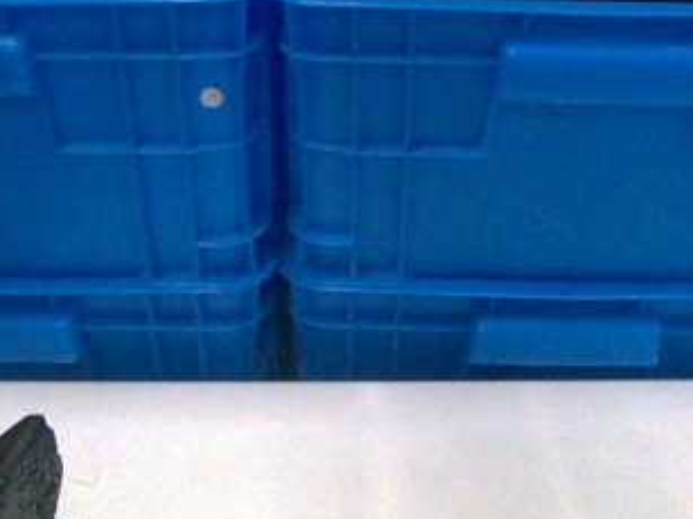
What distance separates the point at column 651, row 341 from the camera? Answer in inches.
It's roughly 19.5in from the lens.
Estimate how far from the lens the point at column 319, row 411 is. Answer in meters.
Estimated at 0.484m.
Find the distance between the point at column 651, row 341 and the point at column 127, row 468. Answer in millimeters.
About 283mm, straight-line.
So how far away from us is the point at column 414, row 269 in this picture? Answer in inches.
Around 19.3in.
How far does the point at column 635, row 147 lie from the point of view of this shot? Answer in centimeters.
Somewhere near 44.8cm.
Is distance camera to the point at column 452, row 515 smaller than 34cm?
Nope.
